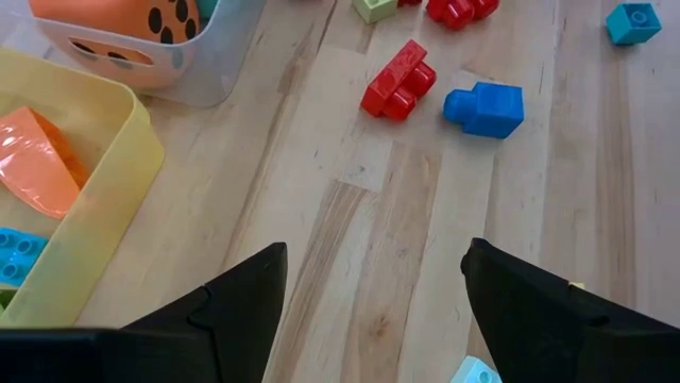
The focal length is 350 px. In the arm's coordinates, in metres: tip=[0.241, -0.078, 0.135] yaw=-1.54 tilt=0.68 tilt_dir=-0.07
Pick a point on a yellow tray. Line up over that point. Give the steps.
Yellow tray: at (90, 105)
Spot straight below the gripper: (341, 286)
Offset right in the picture ~ -0.195 m
Offset up in the picture ~ 0.133 m
Picture right, in the arm's axes = (cos(yaw), sin(yaw)) = (cos(-1.54), sin(-1.54)) = (0.031, -1.000)
Picture up, in the arm's axes = (-sin(yaw), cos(yaw)) = (1.000, 0.031)
Move = offset right * picture right + offset up * picture up = -0.195 * (0.031, -1.000) + 0.133 * (1.000, 0.031) = (0.127, 0.199) m
Goal = tip + move = (0.241, -0.078) + (0.127, 0.199) = (0.368, 0.121) m
Length of the move = sqrt(0.127**2 + 0.199**2) = 0.236 m
Lined up before moving (within 0.02 m)? 0.236 >= 0.02, so no
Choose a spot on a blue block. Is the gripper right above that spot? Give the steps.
Blue block: at (487, 107)
Spot straight below the gripper: (341, 286)
Offset right in the picture ~ 0.114 m
Offset up in the picture ~ 0.135 m
Picture right, in the arm's axes = (cos(yaw), sin(yaw)) = (cos(-1.54), sin(-1.54)) = (0.031, -1.000)
Picture up, in the arm's axes = (-sin(yaw), cos(yaw)) = (1.000, 0.031)
Move = offset right * picture right + offset up * picture up = 0.114 * (0.031, -1.000) + 0.135 * (1.000, 0.031) = (0.139, -0.110) m
Goal = tip + move = (0.241, -0.078) + (0.139, -0.110) = (0.380, -0.188) m
Length of the move = sqrt(0.139**2 + (-0.110)**2) = 0.177 m
Lined up (within 0.02 m)? 0.177 >= 0.02, so no
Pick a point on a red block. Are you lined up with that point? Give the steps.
Red block: at (402, 83)
Spot straight below the gripper: (341, 286)
Offset right in the picture ~ 0.049 m
Offset up in the picture ~ 0.159 m
Picture right, in the arm's axes = (cos(yaw), sin(yaw)) = (cos(-1.54), sin(-1.54)) = (0.031, -1.000)
Picture up, in the arm's axes = (-sin(yaw), cos(yaw)) = (1.000, 0.031)
Move = offset right * picture right + offset up * picture up = 0.049 * (0.031, -1.000) + 0.159 * (1.000, 0.031) = (0.161, -0.044) m
Goal = tip + move = (0.241, -0.078) + (0.161, -0.044) = (0.402, -0.122) m
Length of the move = sqrt(0.161**2 + (-0.044)**2) = 0.167 m
Lined up (within 0.02 m)? 0.167 >= 0.02, so no
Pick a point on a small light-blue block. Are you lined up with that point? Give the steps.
Small light-blue block: at (22, 246)
Spot straight below the gripper: (341, 286)
Offset right in the picture ~ -0.214 m
Offset up in the picture ~ 0.024 m
Picture right, in the arm's axes = (cos(yaw), sin(yaw)) = (cos(-1.54), sin(-1.54)) = (0.031, -1.000)
Picture up, in the arm's axes = (-sin(yaw), cos(yaw)) = (1.000, 0.031)
Move = offset right * picture right + offset up * picture up = -0.214 * (0.031, -1.000) + 0.024 * (1.000, 0.031) = (0.017, 0.215) m
Goal = tip + move = (0.241, -0.078) + (0.017, 0.215) = (0.258, 0.137) m
Length of the move = sqrt(0.017**2 + 0.215**2) = 0.216 m
Lined up (within 0.02 m)? 0.216 >= 0.02, so no
